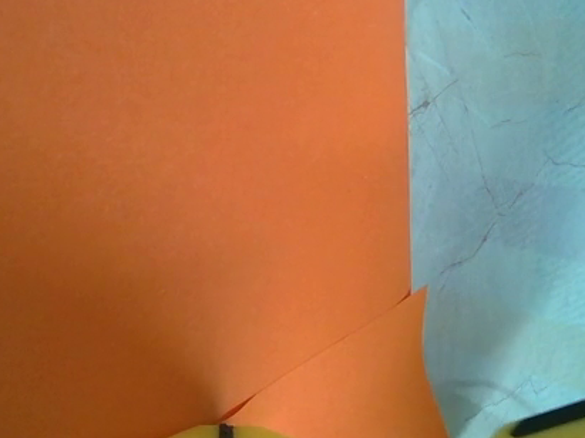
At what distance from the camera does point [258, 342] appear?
roughly 0.093 m
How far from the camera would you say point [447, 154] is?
roughly 0.136 m
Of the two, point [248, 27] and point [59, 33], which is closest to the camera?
point [59, 33]
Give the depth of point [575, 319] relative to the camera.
roughly 0.253 m
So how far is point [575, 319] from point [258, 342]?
roughly 0.205 m
